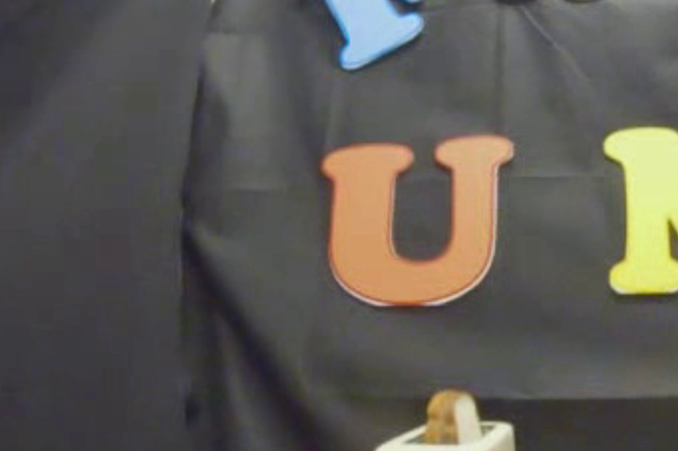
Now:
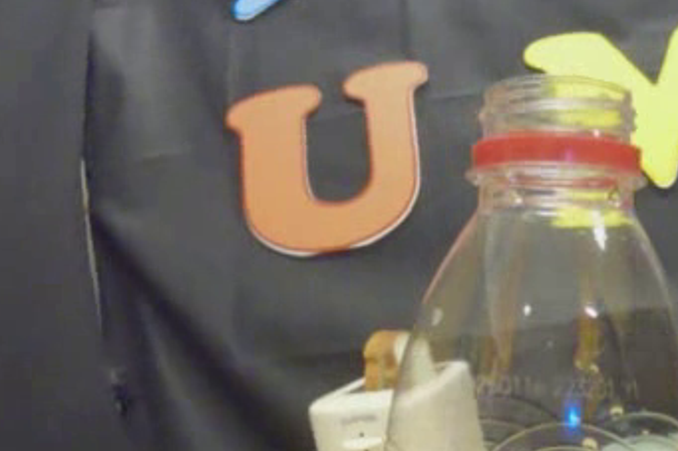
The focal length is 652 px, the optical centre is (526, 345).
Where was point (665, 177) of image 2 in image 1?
out of view
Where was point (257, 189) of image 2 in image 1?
[343, 237]
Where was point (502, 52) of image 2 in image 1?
[584, 139]
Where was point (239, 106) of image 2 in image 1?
[336, 154]
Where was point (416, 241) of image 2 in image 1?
[482, 307]
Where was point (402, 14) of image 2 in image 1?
[496, 88]
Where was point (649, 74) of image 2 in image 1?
out of view
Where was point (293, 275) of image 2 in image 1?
[366, 321]
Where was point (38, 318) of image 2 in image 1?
[121, 325]
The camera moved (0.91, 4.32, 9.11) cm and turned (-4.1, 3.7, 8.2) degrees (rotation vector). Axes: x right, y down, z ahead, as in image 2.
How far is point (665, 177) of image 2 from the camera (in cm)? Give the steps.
Same point in image 1: out of view, so can't triangulate
Depth by eye ≈ 85.0 cm
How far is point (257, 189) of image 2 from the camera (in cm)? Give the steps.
Same point in image 1: (343, 237)
Lens distortion: too large to triangulate
Depth by eye ≈ 87.5 cm
